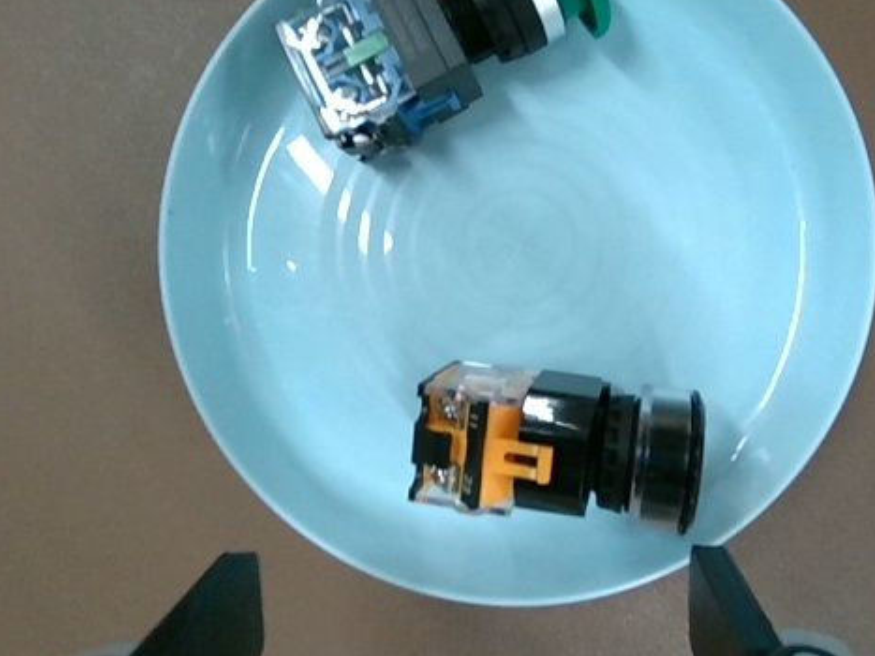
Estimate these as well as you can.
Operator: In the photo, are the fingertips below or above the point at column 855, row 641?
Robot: The fingertips appear above the point at column 855, row 641 in the photo.
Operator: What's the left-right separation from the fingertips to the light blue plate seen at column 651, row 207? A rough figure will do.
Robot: Roughly 4 centimeters to the right for the light blue plate seen at column 651, row 207.
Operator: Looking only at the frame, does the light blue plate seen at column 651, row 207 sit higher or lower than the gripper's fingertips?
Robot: The light blue plate seen at column 651, row 207 is higher in the frame.
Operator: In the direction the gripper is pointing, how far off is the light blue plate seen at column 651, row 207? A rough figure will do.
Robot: I'd say 4 centimeters.
